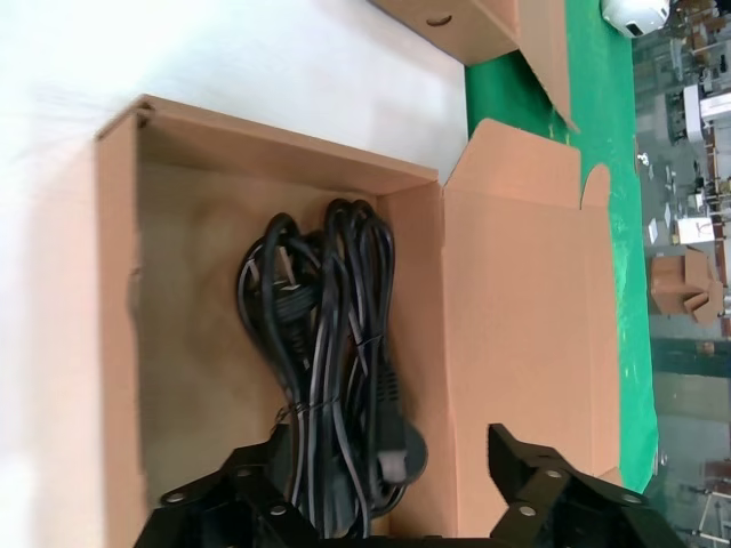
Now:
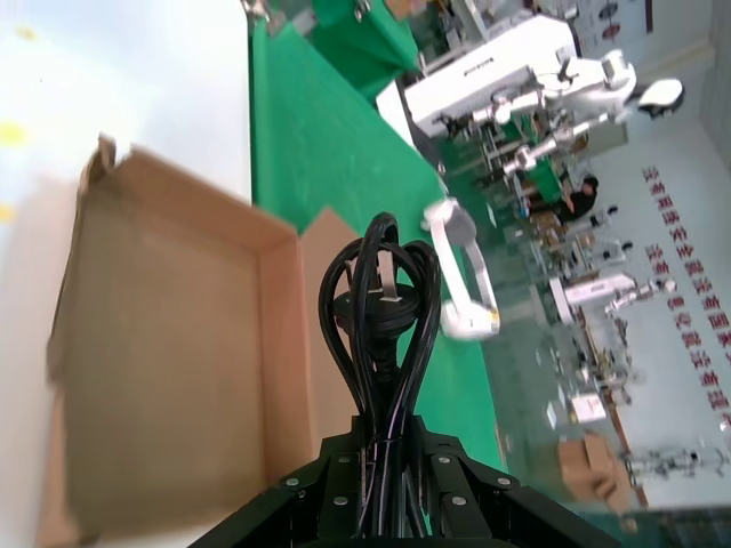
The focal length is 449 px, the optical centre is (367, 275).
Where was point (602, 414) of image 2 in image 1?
[709, 238]
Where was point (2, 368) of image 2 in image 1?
out of view
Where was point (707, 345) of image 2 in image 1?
out of view
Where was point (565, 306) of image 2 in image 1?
[697, 120]
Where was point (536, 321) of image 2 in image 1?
[655, 137]
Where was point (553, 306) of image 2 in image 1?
[680, 120]
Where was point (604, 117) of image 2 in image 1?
out of view
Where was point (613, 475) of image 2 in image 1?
[708, 291]
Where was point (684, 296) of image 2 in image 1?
out of view
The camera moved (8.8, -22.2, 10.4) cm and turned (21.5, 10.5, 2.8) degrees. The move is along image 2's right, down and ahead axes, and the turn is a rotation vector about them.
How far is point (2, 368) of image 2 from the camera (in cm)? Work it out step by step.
Match in image 1: out of view, so can't triangulate
Estimated depth ≈ 24.9 cm
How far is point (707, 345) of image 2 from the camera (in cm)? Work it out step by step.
Match in image 1: out of view, so can't triangulate
Estimated depth ≈ 554.4 cm
